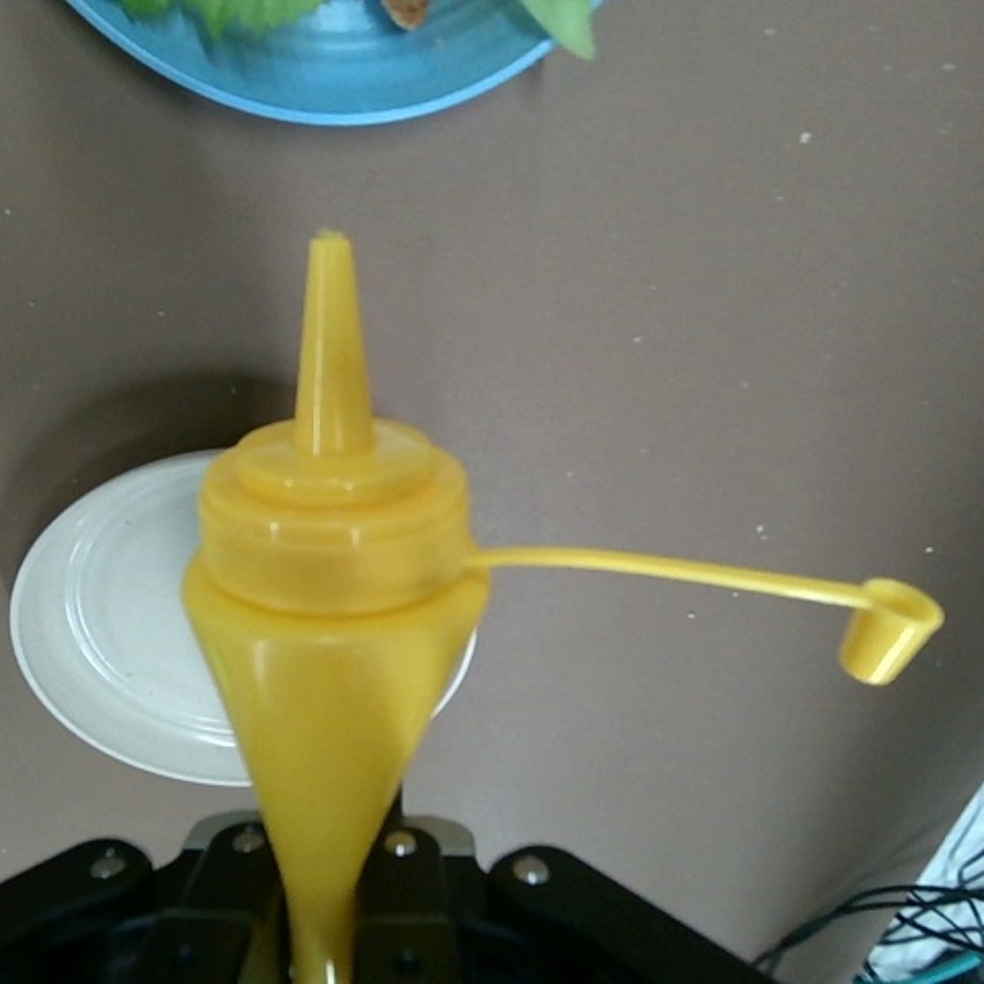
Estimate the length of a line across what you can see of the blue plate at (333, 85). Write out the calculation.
Real size ≈ 11.7 cm
Edges: (140, 63), (536, 63)
Size in the image = 536 - 140 = 396 px
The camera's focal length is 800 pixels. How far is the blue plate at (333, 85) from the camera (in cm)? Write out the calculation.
Distance = focal length * real size / size in the image = 800 * 11.7 / 396 = 23.6 cm
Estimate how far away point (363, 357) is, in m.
0.297
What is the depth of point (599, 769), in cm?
46.3
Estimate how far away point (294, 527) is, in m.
0.105
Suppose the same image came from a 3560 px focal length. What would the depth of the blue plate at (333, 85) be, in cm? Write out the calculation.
Distance = focal length * real size / size in the image = 3560 * 11.7 / 396 = 105.2 cm
